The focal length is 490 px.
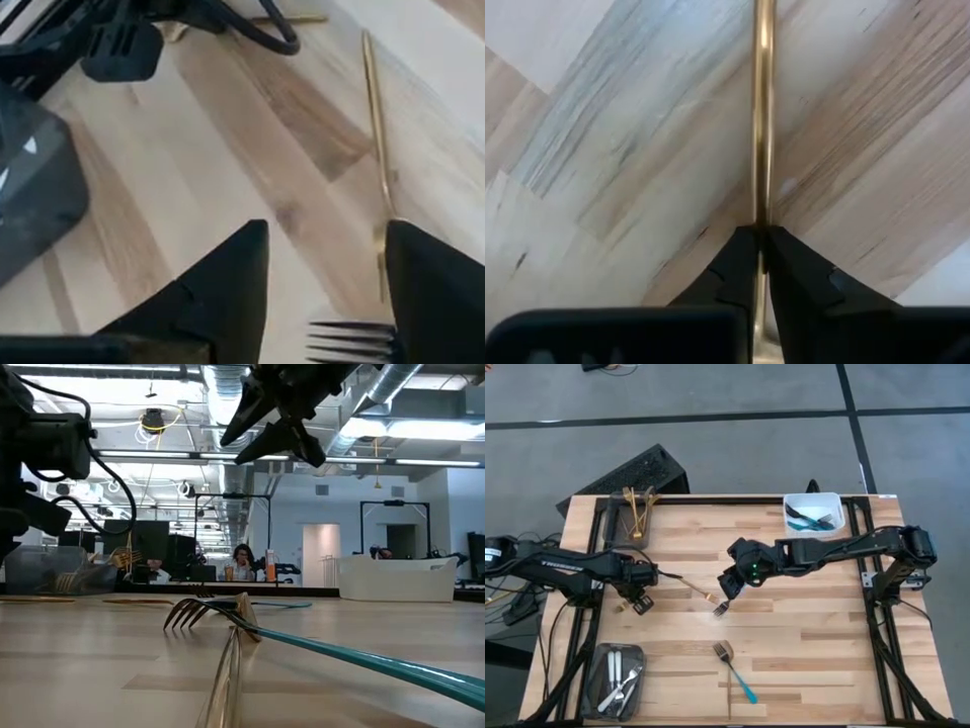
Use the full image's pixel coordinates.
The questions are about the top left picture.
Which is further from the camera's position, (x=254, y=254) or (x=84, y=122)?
(x=84, y=122)

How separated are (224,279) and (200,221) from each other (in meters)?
0.284

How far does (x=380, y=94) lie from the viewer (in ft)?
1.028

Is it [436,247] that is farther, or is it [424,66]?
[424,66]

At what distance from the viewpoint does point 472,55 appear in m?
0.287

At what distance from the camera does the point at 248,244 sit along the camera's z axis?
0.092m

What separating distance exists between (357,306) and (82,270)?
231 mm

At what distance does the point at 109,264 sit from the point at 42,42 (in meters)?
0.232

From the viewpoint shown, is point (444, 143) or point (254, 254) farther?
point (444, 143)

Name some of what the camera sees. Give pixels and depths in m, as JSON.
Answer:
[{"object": "gold fork", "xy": [378, 136], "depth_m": 0.305}]

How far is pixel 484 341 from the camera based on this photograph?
0.062 m

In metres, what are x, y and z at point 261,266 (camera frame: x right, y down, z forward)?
(0.004, 0.016, 0.094)

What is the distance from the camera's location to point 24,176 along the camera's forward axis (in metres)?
0.377

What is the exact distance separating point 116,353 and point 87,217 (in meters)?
0.404

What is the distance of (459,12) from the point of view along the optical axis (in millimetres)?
300

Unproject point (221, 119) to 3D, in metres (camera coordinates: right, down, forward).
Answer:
(-0.015, -0.048, 0.378)

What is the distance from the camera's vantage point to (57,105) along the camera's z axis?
49.5cm

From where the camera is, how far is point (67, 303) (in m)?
0.404
